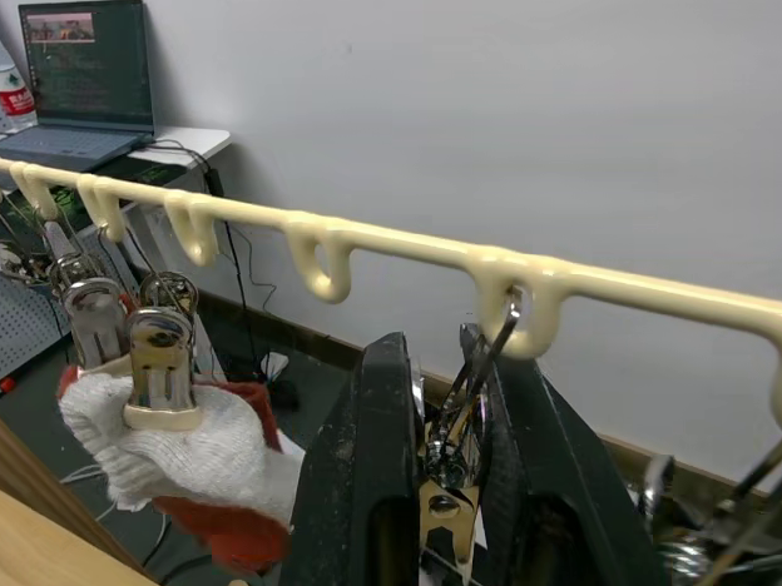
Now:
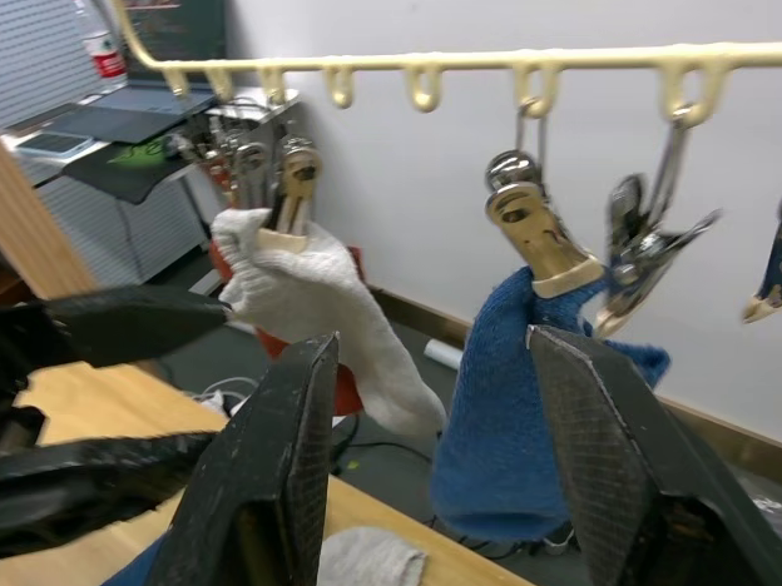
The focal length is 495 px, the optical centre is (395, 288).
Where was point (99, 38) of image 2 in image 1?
[4, 72]
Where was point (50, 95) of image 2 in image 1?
out of view
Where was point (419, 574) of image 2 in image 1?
out of view
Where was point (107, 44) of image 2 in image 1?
[13, 79]
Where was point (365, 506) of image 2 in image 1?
out of view
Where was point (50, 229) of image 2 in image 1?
out of view
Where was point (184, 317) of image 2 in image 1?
moved
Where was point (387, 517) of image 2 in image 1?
out of view
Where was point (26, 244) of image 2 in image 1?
out of view
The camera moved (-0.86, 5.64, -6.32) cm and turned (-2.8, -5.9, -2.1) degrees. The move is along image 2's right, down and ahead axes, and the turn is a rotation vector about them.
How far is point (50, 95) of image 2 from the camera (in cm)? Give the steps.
Same point in image 1: out of view, so can't triangulate
Depth ≈ 125.9 cm
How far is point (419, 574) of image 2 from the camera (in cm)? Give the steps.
Same point in image 1: out of view, so can't triangulate
Depth ≈ 32.3 cm
